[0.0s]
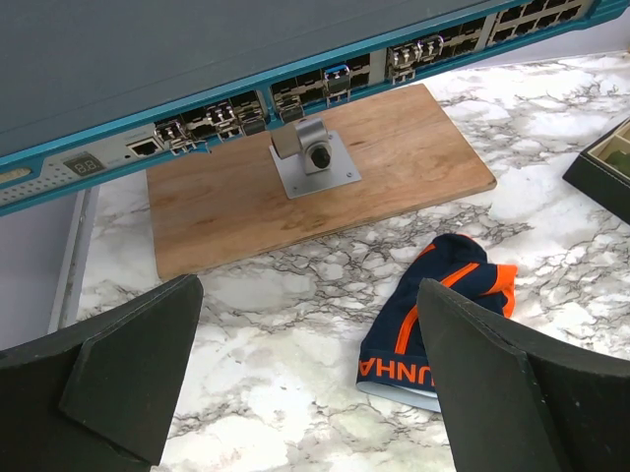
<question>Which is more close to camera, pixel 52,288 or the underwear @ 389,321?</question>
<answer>the underwear @ 389,321</answer>
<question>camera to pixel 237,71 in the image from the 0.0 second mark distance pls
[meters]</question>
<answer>0.208 m</answer>
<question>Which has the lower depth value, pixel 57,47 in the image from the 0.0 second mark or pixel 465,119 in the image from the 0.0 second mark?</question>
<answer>pixel 57,47 in the image from the 0.0 second mark</answer>
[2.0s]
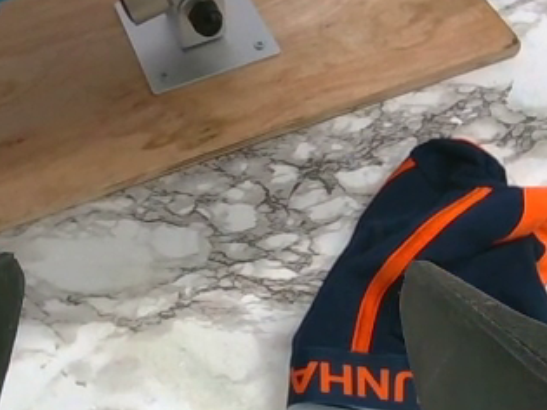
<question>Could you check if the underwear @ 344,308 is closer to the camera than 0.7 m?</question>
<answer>yep</answer>
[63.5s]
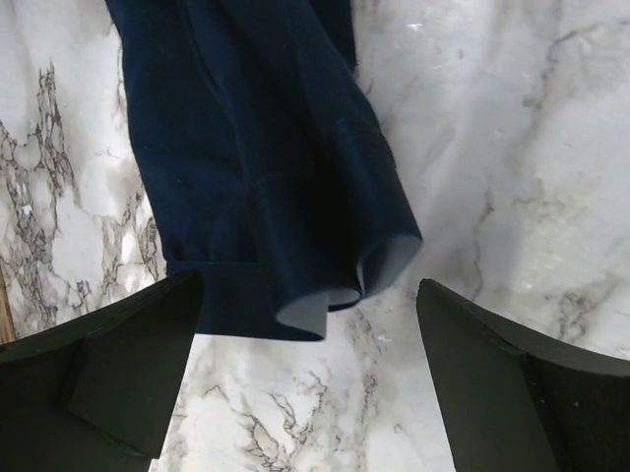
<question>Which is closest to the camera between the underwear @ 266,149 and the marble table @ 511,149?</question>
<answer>the underwear</answer>
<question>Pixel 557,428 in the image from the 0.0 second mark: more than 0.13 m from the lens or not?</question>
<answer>nope</answer>
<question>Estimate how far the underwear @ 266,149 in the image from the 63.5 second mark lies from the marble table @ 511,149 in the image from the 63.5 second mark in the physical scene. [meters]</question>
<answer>0.092 m</answer>
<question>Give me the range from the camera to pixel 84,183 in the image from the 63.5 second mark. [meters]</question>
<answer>0.211 m</answer>
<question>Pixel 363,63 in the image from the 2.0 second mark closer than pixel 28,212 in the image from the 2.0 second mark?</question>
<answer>nope</answer>
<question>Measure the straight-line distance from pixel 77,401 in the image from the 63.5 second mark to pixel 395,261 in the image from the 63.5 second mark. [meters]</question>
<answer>0.074 m</answer>
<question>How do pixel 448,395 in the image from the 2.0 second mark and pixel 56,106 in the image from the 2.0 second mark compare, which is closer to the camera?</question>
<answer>pixel 448,395 in the image from the 2.0 second mark</answer>
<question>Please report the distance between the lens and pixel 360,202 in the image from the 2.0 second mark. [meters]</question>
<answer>0.459 m</answer>
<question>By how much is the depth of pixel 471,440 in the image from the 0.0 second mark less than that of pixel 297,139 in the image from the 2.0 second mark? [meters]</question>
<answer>0.393 m</answer>
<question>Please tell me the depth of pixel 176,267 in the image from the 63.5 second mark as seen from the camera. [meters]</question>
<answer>0.169 m</answer>
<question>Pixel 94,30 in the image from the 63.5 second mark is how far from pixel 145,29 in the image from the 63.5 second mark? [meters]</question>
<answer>0.047 m</answer>
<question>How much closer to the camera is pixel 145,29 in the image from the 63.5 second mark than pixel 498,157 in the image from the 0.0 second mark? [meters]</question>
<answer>0.393 m</answer>
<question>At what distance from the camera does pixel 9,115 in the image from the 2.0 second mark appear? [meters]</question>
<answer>0.476 m</answer>
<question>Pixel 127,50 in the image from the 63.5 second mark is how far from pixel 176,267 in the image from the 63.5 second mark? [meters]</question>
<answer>0.092 m</answer>
